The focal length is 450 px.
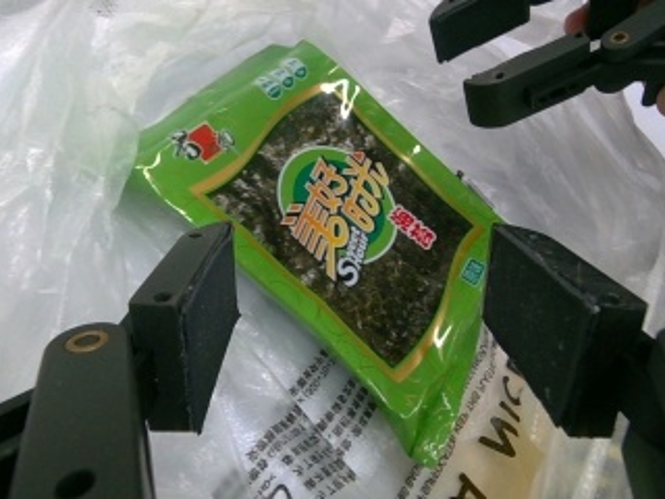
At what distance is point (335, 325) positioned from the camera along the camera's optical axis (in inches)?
5.90

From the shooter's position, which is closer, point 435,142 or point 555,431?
point 555,431

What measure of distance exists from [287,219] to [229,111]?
45mm

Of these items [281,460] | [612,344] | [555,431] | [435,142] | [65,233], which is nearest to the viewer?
[612,344]

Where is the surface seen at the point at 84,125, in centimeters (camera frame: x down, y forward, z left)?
(-3.9, 13.8, 7.8)

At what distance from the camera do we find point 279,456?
0.142 m

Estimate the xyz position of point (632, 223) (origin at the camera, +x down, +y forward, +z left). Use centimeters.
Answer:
(-1.2, 21.6, -14.1)

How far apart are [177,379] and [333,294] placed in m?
0.086

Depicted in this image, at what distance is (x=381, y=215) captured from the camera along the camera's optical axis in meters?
0.181

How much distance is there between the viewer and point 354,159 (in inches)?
7.32

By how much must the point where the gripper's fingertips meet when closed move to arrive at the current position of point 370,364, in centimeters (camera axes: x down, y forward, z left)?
(3.6, 3.8, -0.7)

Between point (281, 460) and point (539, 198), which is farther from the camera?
point (539, 198)

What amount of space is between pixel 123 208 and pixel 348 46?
0.141 metres

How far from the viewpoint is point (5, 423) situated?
0.062 meters

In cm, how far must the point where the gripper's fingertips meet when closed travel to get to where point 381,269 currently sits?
5.9

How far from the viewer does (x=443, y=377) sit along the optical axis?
162 mm

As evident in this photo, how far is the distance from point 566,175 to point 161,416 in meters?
0.223

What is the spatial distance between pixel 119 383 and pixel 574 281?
7.5 cm

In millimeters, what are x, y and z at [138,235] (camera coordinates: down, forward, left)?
(-5, 152, 66)

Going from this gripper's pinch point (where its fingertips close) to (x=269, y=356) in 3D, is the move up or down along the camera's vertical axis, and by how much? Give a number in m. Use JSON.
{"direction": "down", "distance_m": 0.035}

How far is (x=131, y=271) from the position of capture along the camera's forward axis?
14.6 cm

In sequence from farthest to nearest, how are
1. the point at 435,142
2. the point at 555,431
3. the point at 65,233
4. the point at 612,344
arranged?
the point at 435,142, the point at 555,431, the point at 65,233, the point at 612,344

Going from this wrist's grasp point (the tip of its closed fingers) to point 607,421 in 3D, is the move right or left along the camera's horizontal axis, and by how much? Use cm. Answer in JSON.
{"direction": "right", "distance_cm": 4.2}

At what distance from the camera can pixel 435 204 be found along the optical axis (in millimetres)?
194

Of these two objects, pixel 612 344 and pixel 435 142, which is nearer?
pixel 612 344

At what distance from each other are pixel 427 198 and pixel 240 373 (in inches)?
4.14

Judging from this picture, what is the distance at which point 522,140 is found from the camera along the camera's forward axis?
0.759ft
